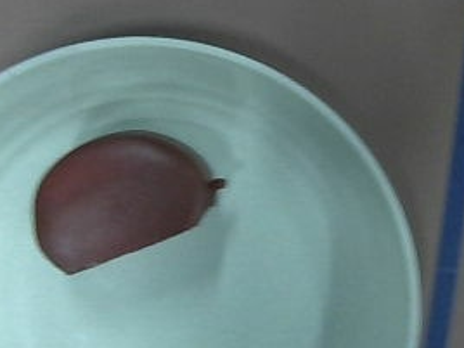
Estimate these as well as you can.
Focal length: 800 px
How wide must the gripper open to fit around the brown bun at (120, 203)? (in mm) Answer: About 42 mm across.
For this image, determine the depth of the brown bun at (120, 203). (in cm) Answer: 28.2 cm.
